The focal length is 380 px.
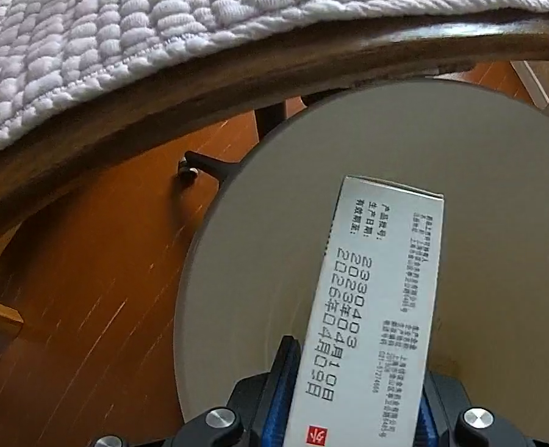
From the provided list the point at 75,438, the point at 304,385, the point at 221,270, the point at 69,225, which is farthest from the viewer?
the point at 69,225

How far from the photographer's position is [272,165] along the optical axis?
162 mm

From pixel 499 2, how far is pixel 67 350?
1078 mm

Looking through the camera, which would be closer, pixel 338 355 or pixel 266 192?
pixel 338 355

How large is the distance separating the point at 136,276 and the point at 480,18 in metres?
0.965

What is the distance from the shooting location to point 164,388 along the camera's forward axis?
81.4 cm

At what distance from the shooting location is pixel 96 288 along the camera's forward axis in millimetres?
926

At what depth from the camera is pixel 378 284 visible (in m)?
0.090

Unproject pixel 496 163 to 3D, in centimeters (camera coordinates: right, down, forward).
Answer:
(10.4, -3.1, 15.5)

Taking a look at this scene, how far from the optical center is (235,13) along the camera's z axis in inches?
3.23

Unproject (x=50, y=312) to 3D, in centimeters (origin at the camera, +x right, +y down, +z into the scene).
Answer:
(-64.7, 22.6, 90.6)

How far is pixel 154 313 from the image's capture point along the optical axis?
887 mm

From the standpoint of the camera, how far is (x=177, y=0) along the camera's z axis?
87mm

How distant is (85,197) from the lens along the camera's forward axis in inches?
41.02

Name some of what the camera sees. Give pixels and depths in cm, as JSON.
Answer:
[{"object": "white medicine box", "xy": [374, 325], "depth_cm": 8.6}]

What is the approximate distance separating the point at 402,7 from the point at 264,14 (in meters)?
0.035

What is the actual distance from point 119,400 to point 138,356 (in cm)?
12.7

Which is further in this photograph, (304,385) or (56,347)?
(56,347)
